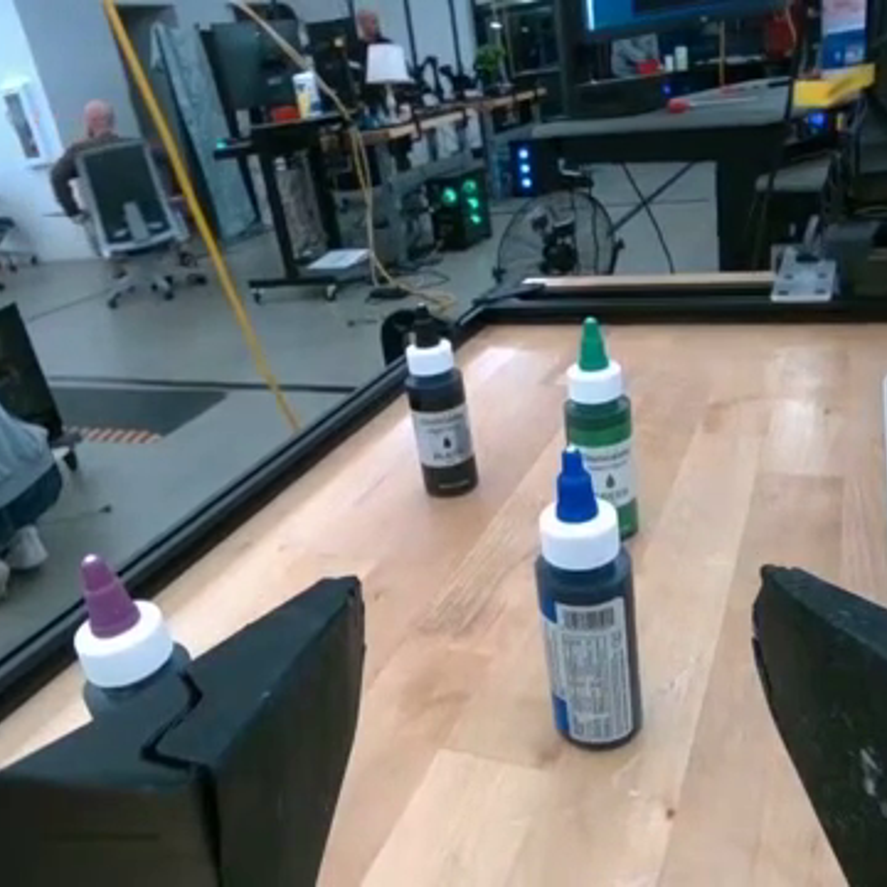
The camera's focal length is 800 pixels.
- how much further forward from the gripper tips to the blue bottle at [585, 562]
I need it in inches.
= 5.8
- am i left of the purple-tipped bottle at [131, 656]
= No.
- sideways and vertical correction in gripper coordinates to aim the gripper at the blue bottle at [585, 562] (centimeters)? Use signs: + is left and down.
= -2.5, 7.3
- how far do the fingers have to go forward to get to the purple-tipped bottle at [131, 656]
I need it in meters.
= 0.117
